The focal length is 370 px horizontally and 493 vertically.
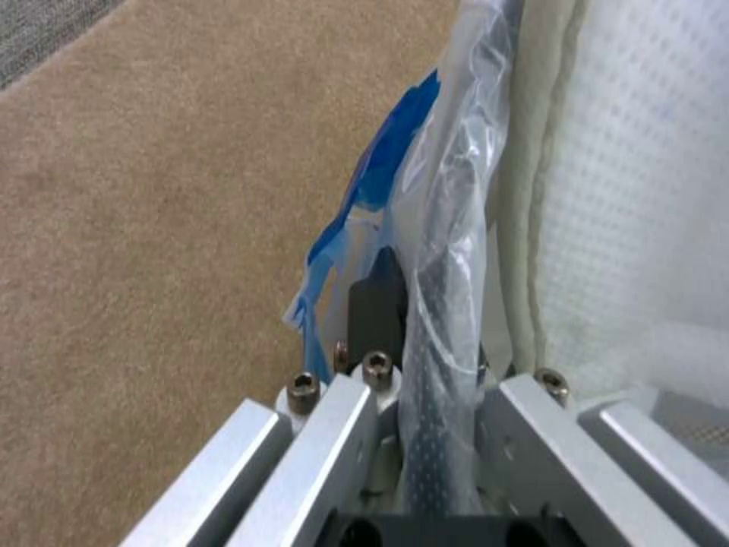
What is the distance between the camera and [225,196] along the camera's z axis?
1.383 feet

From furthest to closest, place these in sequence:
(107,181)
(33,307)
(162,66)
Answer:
(162,66)
(107,181)
(33,307)

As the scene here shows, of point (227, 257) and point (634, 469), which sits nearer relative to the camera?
point (634, 469)

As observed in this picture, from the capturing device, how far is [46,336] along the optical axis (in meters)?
0.323

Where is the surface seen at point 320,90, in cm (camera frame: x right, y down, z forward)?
(-5.8, -19.1, 51.1)

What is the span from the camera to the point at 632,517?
0.060m

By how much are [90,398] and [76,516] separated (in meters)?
0.071

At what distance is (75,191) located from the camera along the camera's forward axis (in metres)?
0.363

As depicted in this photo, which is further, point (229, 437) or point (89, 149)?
point (89, 149)

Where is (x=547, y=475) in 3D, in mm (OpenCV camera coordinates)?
(37, 30, 74)

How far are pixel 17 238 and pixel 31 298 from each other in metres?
0.046

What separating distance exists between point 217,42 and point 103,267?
255 mm

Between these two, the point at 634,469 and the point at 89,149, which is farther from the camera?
the point at 89,149

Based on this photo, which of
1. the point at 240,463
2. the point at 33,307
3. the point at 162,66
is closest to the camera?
the point at 240,463

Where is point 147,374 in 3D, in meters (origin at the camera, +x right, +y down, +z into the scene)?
(-0.203, 0.070, 0.347)

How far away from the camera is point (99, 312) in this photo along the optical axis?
0.344 metres

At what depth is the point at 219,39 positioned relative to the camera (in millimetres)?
475

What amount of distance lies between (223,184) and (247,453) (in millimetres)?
391

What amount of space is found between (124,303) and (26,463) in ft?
0.387

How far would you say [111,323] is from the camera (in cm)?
34.6

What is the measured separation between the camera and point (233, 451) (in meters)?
0.073

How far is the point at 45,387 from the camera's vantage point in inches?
12.33

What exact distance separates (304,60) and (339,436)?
51.1cm
